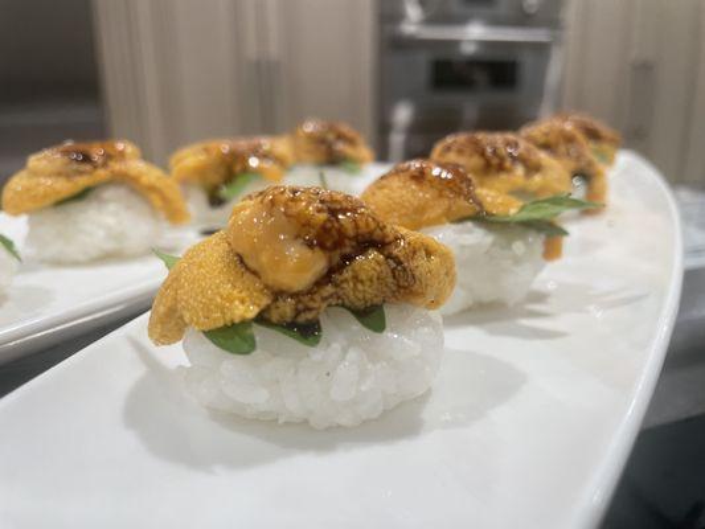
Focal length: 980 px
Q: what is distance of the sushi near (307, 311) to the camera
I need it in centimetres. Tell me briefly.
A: The depth of the sushi near (307, 311) is 18 centimetres.
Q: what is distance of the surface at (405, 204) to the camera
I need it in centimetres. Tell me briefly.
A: The depth of the surface at (405, 204) is 23 centimetres.
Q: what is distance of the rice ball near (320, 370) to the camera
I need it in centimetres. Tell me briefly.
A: The depth of the rice ball near (320, 370) is 19 centimetres.
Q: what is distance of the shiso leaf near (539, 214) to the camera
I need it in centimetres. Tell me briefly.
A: The depth of the shiso leaf near (539, 214) is 24 centimetres.
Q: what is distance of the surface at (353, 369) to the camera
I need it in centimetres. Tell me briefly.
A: The depth of the surface at (353, 369) is 19 centimetres.
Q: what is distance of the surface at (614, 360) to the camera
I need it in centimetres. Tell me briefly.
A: The depth of the surface at (614, 360) is 20 centimetres.
